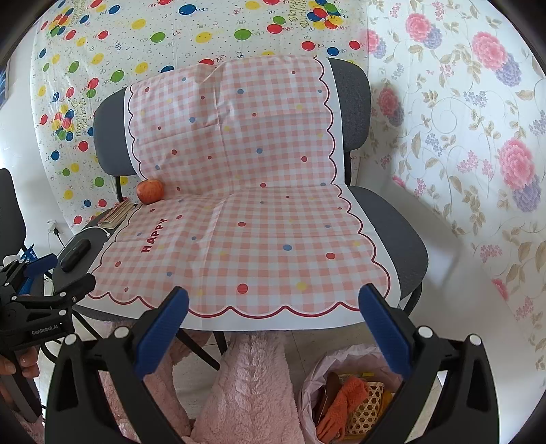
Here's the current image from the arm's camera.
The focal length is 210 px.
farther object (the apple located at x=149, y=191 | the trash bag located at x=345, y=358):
the apple
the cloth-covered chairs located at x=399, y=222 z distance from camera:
38.2 centimeters
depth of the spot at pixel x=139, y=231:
40.8 centimeters
